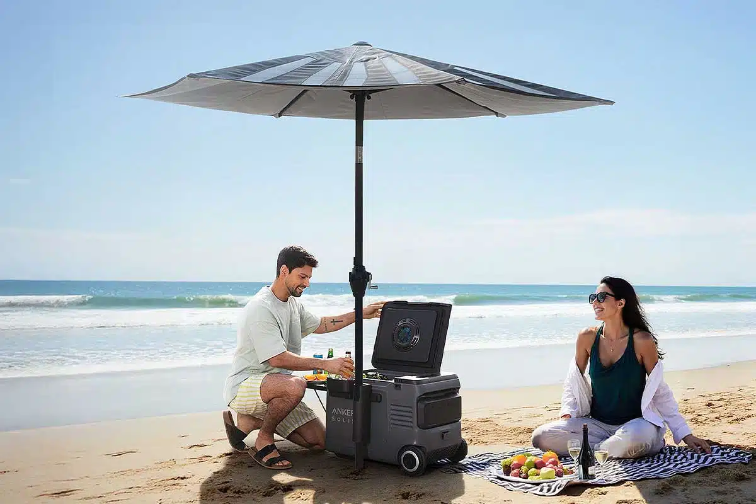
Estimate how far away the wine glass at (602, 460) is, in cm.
364.1
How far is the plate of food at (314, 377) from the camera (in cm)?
431.2
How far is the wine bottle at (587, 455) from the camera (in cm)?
362.1
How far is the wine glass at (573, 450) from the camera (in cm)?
364.8
